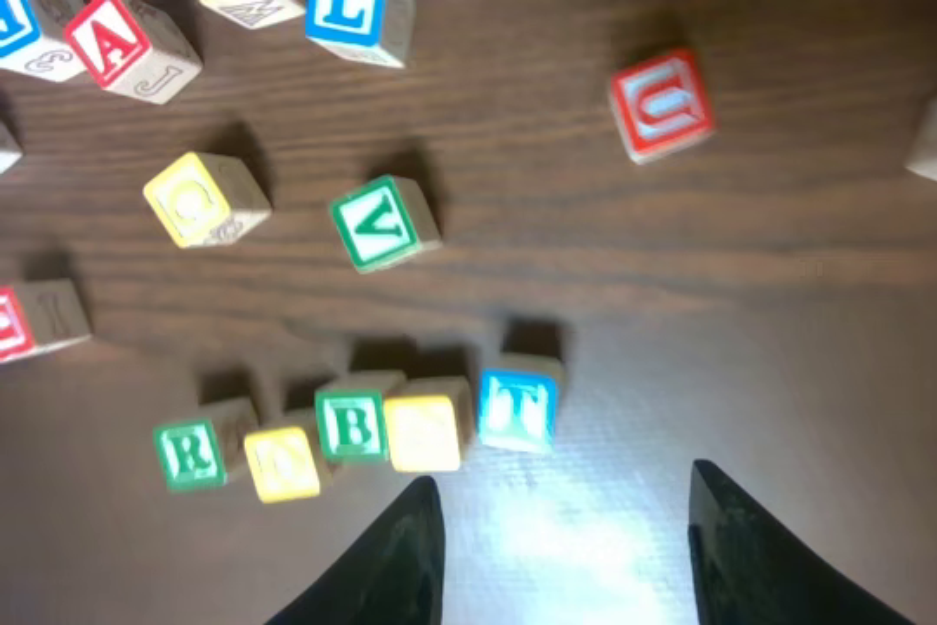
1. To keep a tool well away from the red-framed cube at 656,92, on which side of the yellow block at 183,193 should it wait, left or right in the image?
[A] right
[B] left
B
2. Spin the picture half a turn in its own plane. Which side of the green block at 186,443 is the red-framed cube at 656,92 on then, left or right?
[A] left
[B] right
A
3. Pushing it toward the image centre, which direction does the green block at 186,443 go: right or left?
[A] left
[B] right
B
